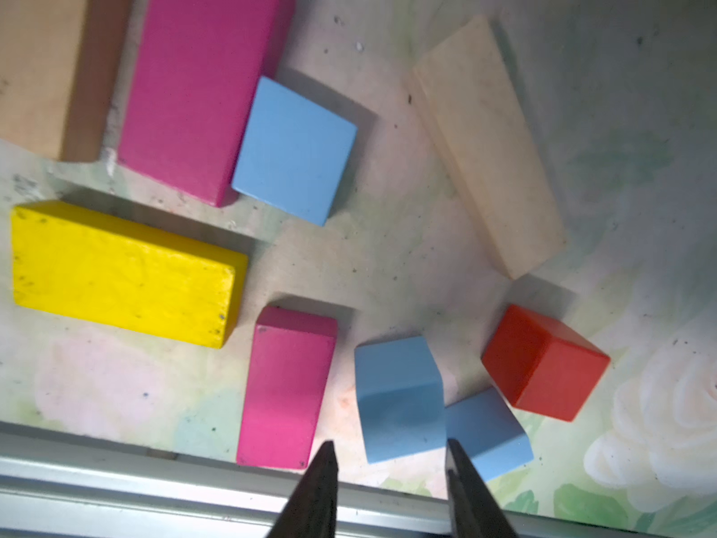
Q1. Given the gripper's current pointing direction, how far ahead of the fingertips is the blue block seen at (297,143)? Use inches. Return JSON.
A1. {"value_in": 1.2}

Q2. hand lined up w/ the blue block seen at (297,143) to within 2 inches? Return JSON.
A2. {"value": false}

